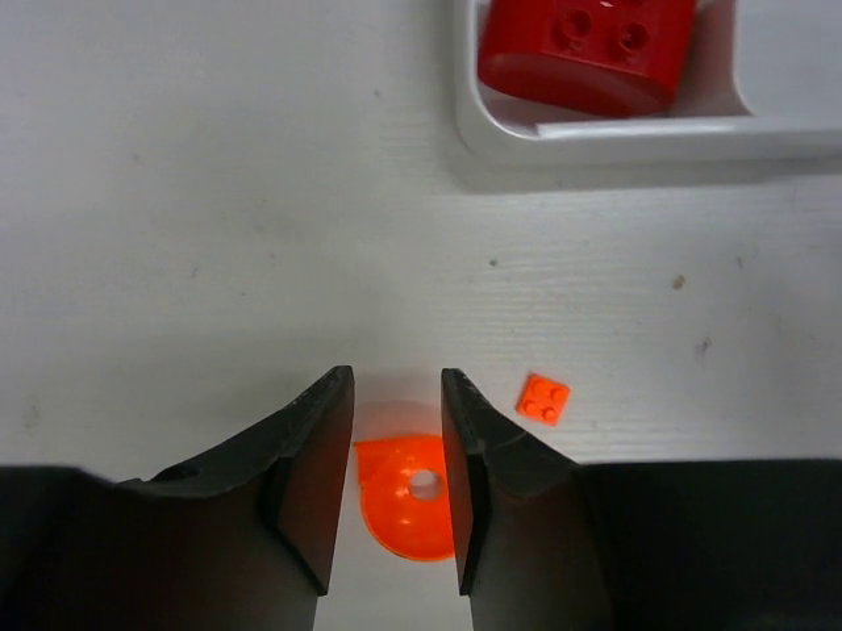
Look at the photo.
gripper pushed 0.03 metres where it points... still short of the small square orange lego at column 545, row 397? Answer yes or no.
no

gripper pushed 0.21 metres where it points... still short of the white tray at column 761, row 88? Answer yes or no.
no

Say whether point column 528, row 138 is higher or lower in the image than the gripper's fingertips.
higher

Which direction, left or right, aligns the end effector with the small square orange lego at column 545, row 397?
right

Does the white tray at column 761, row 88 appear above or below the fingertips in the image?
above

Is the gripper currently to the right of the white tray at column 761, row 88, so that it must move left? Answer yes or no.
no

